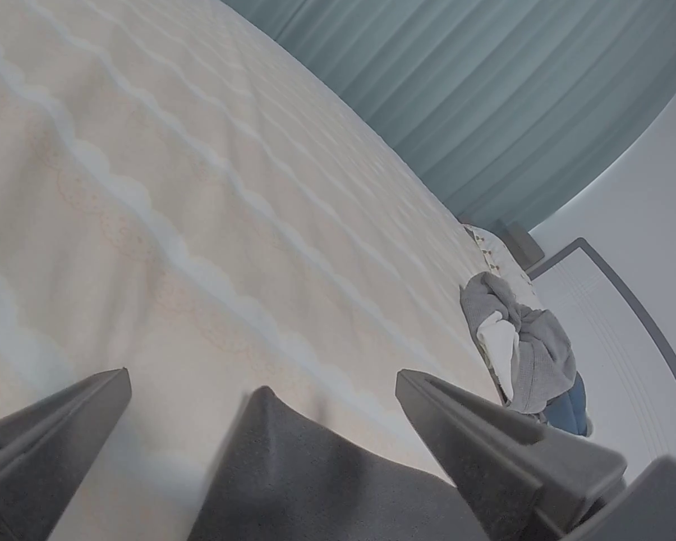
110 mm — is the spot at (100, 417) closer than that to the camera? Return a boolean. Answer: true
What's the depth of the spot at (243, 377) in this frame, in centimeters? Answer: 11 cm
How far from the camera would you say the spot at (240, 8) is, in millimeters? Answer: 1016 mm
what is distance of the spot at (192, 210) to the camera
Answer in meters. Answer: 0.13 m
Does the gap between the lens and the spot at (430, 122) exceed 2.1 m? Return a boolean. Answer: false
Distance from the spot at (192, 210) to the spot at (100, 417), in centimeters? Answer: 11 cm
